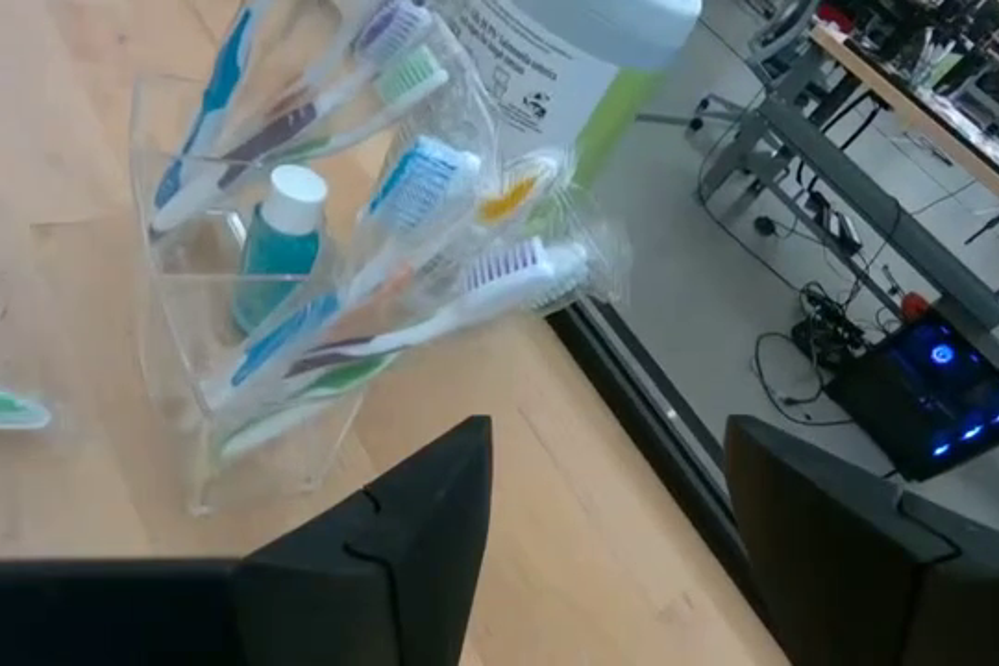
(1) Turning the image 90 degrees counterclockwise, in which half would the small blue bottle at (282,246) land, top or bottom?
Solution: bottom
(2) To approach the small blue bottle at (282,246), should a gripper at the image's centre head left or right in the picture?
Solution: left
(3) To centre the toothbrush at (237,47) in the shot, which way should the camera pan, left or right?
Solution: left
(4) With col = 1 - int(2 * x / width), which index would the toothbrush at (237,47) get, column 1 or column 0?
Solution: column 1
